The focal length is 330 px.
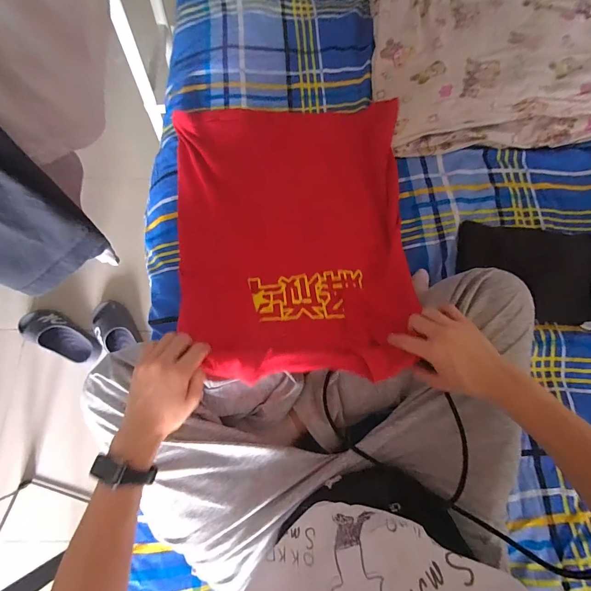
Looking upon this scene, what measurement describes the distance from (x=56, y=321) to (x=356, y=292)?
0.983 meters

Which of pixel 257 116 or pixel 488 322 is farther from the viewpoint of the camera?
pixel 257 116

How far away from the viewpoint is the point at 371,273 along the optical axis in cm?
58.5

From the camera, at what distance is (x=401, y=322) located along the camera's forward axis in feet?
1.603

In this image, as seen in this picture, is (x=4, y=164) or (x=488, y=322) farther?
(x=488, y=322)

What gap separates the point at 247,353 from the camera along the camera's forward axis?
18.01 inches

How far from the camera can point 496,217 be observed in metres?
0.660

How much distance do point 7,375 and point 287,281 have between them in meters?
1.038

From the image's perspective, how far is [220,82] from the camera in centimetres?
71.5

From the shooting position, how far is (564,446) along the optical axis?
35.1cm

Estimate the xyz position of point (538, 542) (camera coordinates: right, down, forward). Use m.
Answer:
(0.361, 0.368, 0.491)

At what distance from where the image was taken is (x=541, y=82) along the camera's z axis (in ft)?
2.168

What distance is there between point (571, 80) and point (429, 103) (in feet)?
0.963

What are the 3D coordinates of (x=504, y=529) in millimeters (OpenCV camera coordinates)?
(267, 298, 421)

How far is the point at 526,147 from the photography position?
696 mm

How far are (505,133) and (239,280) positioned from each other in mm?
615

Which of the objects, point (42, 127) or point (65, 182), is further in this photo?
point (65, 182)

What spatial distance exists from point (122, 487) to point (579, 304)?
0.751 m

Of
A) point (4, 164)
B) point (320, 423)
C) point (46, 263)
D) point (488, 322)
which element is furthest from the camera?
point (320, 423)

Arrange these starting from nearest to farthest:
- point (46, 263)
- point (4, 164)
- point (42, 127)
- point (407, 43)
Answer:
1. point (4, 164)
2. point (46, 263)
3. point (42, 127)
4. point (407, 43)

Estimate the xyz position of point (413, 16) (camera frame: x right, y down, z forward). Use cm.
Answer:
(25.9, -61.3, 72.5)

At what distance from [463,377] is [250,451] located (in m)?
0.300

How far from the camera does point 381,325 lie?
0.498 meters
